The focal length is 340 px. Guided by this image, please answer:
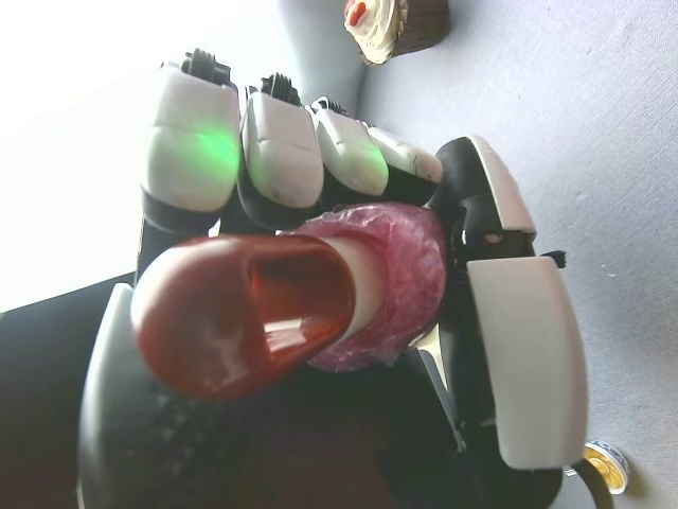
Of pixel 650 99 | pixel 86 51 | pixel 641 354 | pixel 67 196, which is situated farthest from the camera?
pixel 67 196

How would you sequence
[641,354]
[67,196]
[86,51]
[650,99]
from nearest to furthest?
[650,99]
[641,354]
[86,51]
[67,196]

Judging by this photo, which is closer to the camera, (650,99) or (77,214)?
(650,99)

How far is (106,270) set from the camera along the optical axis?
1.485ft

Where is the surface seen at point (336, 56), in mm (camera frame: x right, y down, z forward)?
(-5, -251, 385)

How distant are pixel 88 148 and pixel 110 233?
0.366 ft

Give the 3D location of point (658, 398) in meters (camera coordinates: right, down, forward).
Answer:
(0.219, 0.086, 0.218)

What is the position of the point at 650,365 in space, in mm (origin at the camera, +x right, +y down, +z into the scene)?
(210, 63, 216)

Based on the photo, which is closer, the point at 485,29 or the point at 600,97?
the point at 600,97

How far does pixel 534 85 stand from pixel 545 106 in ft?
0.055

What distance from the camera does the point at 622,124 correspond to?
0.611 ft

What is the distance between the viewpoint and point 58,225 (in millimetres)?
390

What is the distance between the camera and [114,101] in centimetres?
34.5

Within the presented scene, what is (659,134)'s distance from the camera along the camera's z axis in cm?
17.2

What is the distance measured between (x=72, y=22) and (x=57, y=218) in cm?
21.1

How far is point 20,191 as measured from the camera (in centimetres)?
35.0

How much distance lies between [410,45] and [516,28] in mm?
80

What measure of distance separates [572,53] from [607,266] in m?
0.139

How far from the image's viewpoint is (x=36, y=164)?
1.126ft

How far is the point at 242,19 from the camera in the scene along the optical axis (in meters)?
0.344

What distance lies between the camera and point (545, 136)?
0.759 ft

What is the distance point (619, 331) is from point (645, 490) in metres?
0.138
